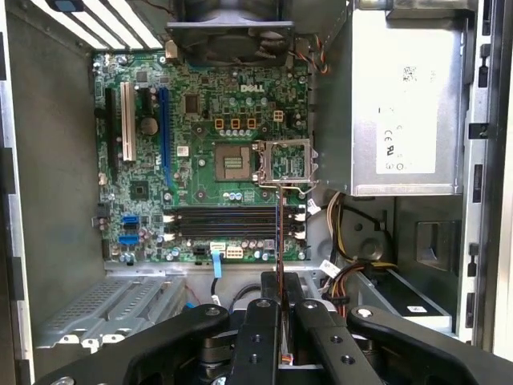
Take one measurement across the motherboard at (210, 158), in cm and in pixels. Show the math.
True span ≈ 24.4 cm
Endpoints: (98, 158), (310, 158)
Apparent span = 310 − 98 = 212 px
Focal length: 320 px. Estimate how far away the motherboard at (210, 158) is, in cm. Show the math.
Depth = focal length × true span / apparent span = 320 × 24.4 / 212 = 36.8 cm
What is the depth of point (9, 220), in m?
0.219
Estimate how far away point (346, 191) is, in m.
0.240
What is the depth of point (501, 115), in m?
0.210
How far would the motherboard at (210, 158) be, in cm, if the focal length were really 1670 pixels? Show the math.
Depth = focal length × true span / apparent span = 1670 × 24.4 / 212 = 192.2 cm
